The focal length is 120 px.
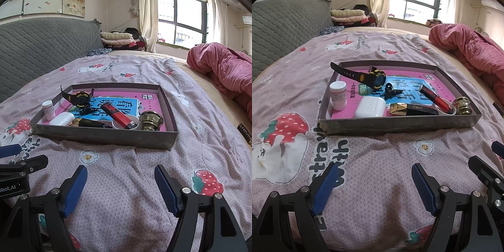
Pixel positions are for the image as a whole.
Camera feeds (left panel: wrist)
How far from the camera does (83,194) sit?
0.440 feet

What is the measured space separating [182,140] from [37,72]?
36.90 inches

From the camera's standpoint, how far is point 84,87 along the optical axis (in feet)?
1.233

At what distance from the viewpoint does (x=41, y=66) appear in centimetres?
63.6

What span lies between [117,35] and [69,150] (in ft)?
6.422

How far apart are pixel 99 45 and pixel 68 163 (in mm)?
1855

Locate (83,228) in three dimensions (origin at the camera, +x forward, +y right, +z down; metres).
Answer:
(0.100, -0.052, 0.126)

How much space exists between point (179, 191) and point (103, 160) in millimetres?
138

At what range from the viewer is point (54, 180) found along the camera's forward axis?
147mm

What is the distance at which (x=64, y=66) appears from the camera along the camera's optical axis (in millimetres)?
698

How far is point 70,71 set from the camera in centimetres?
60.2

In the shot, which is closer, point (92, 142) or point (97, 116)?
point (92, 142)

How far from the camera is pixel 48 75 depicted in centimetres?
58.5

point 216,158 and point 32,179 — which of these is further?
point 216,158

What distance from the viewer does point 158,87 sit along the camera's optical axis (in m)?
0.352

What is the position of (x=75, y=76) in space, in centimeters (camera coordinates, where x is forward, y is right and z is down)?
(53.4, -25.3, -26.1)

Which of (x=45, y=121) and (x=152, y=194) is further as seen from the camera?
(x=45, y=121)
